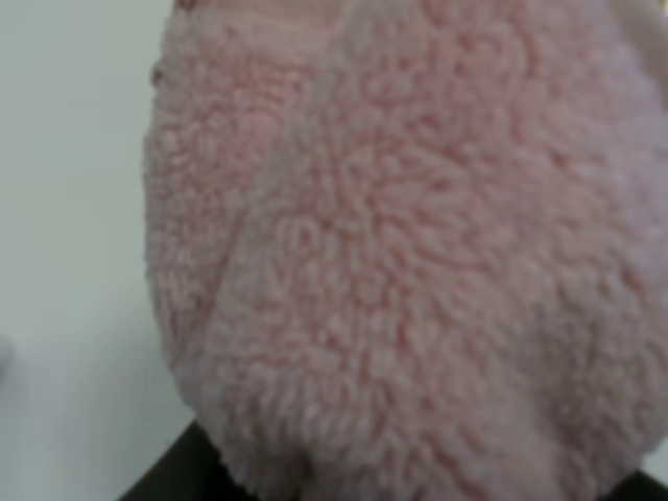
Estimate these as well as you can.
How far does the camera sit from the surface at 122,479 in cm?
20.5

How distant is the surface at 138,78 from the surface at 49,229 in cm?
5.9

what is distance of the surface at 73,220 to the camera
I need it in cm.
21.1

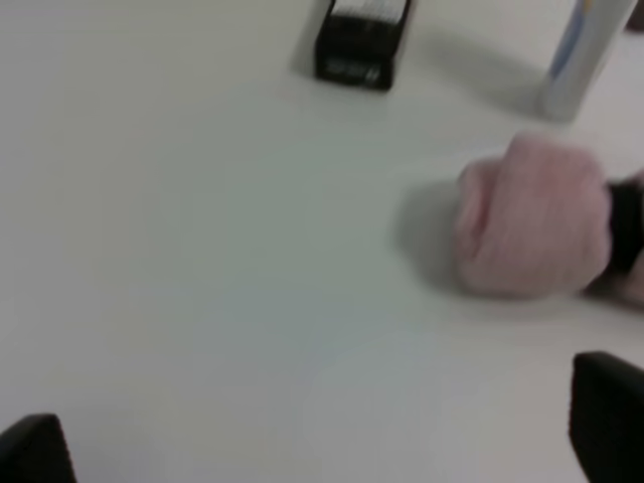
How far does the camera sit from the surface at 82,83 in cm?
47.8

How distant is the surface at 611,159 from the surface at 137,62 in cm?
36.7

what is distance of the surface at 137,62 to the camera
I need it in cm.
49.1

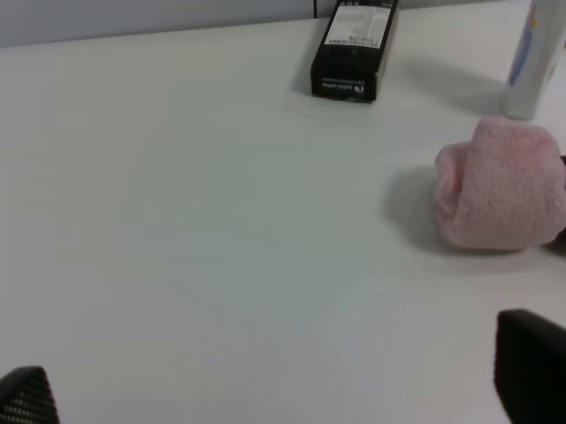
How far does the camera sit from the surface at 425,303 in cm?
37.2

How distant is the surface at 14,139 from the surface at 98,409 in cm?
28.9

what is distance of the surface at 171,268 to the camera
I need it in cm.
40.3

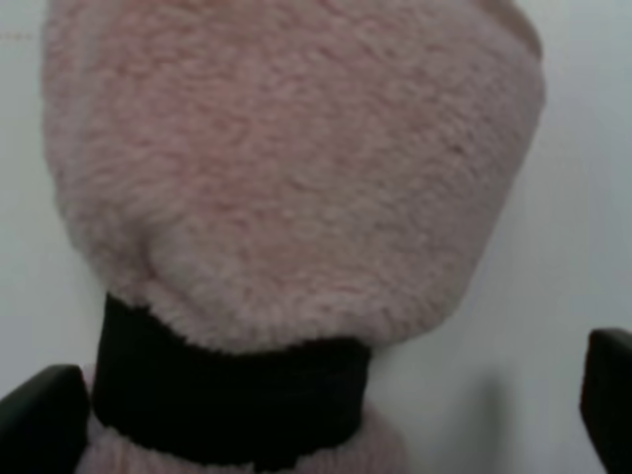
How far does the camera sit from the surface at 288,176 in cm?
9.5

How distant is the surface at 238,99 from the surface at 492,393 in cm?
8.9

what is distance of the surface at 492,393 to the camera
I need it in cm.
13.7

